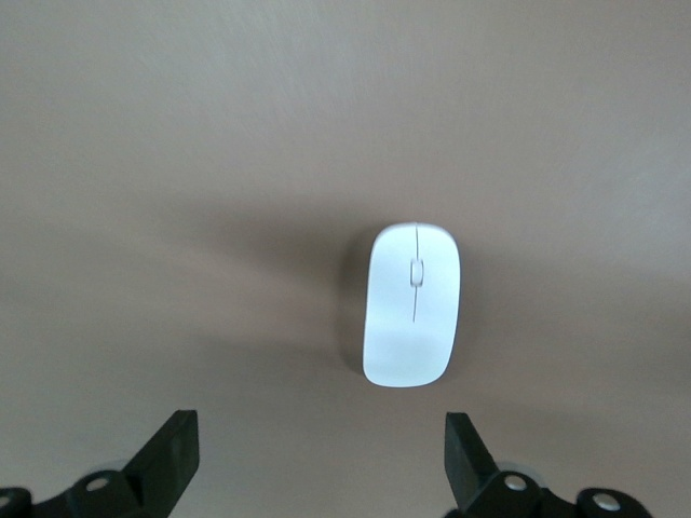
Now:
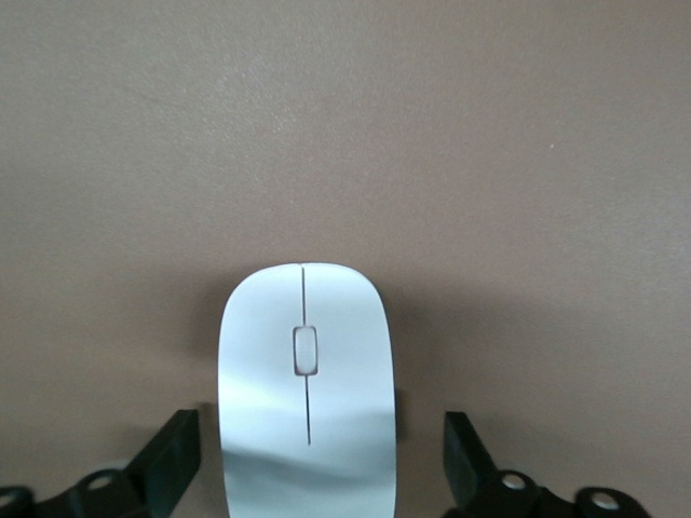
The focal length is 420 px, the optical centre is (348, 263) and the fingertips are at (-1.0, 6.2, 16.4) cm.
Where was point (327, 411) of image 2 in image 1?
[424, 306]
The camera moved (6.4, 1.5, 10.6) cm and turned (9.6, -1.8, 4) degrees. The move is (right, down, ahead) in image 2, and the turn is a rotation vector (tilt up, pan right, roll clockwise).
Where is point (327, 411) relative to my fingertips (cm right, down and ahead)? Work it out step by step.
Same point in image 1: (424, 306)
Lens distortion: small
Corrected for the turn = (424, 306) rotated by (-9.6, 1.8, -4) degrees = (446, 373)
Parallax in x = 446 - 327 = 119 px
Pixels from centre = 446 - 348 = 98 px
Depth = (focal length × move right - pixels from centre × move ahead) / parallax = (420 × 6.4 - 98 × 10.6) / 119 = (2688 - 1038.8) / 119 = 1649.2 / 119 = 13.9 cm
Right of the camera = (x - centre x) × depth / focal length = (327 - 348) × 13.9 / 420 = -0.7 cm
Down from the camera = (y - centre y) × depth / focal length = (411 - 263) × 13.9 / 420 = 4.9 cm
From the fingertips = (right, down, depth) - fingertips = (-0.7, 4.9, 13.9) - (-1.0, 6.2, 16.4) = (0.3, -1.3, -2.5) cm
If I closed now, would that point be between the fingertips? maybe
